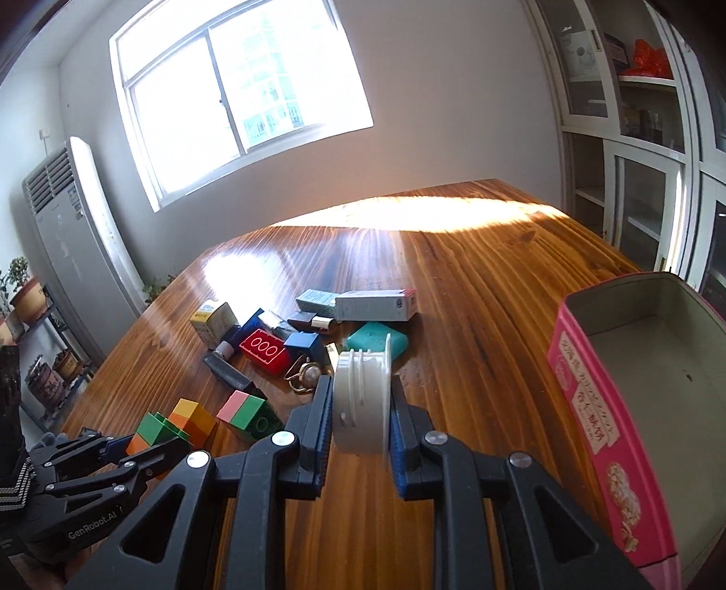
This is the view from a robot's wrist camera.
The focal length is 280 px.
Weighing the point at x=184, y=103 against the white round lid seen at x=361, y=403 for camera distance, the nearer is the white round lid seen at x=361, y=403.
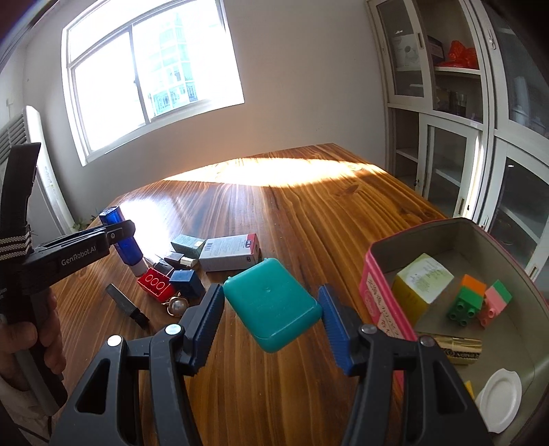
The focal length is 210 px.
Weighing the teal case seen at x=273, y=304 against the yellow box seen at x=420, y=285 for camera distance, the nearer is the teal case.
